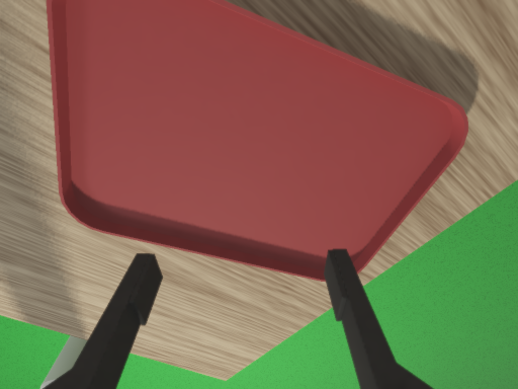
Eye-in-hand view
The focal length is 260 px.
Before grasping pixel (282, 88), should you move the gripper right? yep
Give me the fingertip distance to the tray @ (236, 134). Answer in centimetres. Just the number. 9.7
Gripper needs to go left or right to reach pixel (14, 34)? left
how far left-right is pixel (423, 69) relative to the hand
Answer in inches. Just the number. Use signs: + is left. -4.5
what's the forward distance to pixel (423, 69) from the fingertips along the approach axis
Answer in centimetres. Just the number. 10.0
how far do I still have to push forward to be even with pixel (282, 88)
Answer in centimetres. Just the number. 9.4
